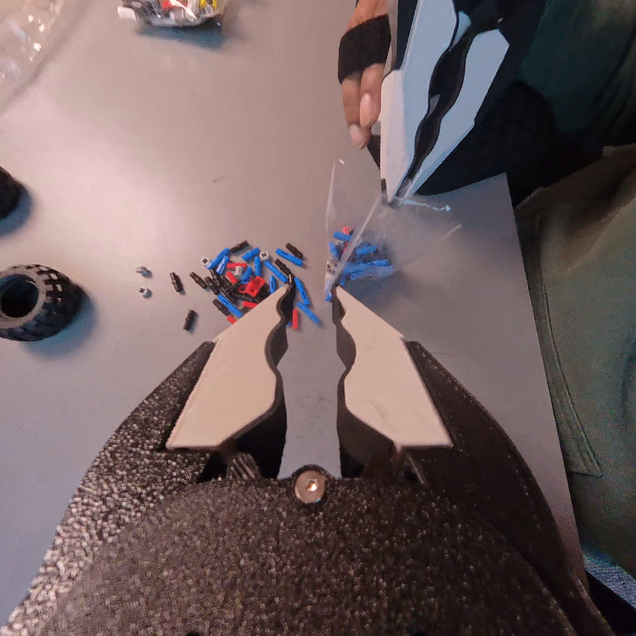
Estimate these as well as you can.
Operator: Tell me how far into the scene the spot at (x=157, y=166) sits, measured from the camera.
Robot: Approx. 24cm.
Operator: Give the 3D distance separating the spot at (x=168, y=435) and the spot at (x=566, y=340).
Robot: Approx. 26cm.
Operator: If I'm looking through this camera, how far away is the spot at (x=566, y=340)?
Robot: Approx. 20cm.
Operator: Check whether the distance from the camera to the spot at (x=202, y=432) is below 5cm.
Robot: No.
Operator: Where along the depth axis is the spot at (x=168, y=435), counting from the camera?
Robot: Approx. 7cm.
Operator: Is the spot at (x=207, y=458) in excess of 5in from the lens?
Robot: No.
